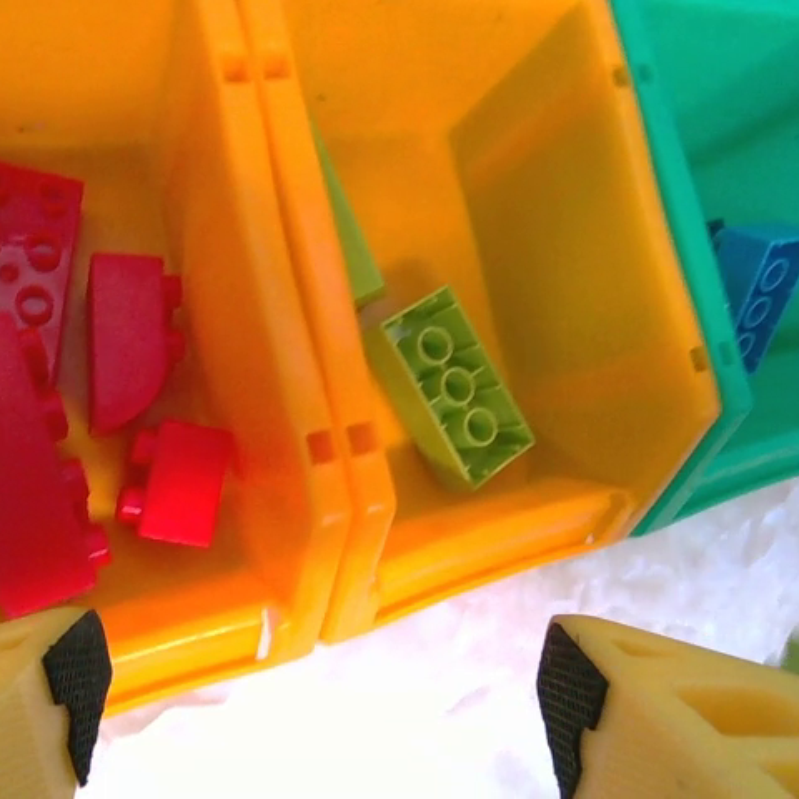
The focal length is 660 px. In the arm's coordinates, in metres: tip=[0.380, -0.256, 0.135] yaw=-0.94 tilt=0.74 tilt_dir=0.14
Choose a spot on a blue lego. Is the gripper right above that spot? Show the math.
Blue lego: at (763, 258)
Going straight down, the gripper lands at: (185, 587)
Gap right in the picture ≈ 0.203 m
Gap up in the picture ≈ 0.117 m
Picture right, in the arm's axes = (cos(yaw), sin(yaw)) = (cos(-0.94), sin(-0.94)) = (0.590, -0.808)
Picture up, in the arm's axes = (-sin(yaw), cos(yaw)) = (0.808, 0.590)
Move = gap right × picture right + gap up × picture up = 0.203 × (0.590, -0.808) + 0.117 × (0.808, 0.590) = (0.214, -0.095) m
New position = tip + move = (0.380, -0.256) + (0.214, -0.095) = (0.594, -0.351) m
Length of the move = √(0.214² + (-0.095)²) = 0.234 m
Lined up (within 0.02 m)? 0.234 ≥ 0.02, so no
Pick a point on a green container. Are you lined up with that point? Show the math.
Green container: at (748, 84)
Going straight down, the gripper lands at: (185, 587)
Gap right in the picture ≈ 0.216 m
Gap up in the picture ≈ 0.198 m
Picture right, in the arm's axes = (cos(yaw), sin(yaw)) = (cos(-0.94), sin(-0.94)) = (0.590, -0.808)
Picture up, in the arm's axes = (-sin(yaw), cos(yaw)) = (0.808, 0.590)
Move = gap right × picture right + gap up × picture up = 0.216 × (0.590, -0.808) + 0.198 × (0.808, 0.590) = (0.287, -0.058) m
New position = tip + move = (0.380, -0.256) + (0.287, -0.058) = (0.667, -0.314) m
Length of the move = √(0.287² + (-0.058)²) = 0.293 m
Lined up (within 0.02 m)? 0.293 ≥ 0.02, so no
